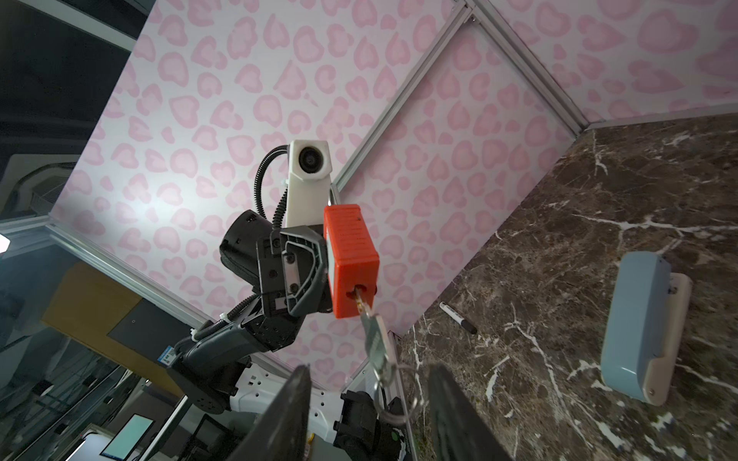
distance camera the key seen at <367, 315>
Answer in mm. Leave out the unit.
108
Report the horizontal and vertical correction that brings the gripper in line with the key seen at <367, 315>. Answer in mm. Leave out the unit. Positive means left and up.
[-1, +10]
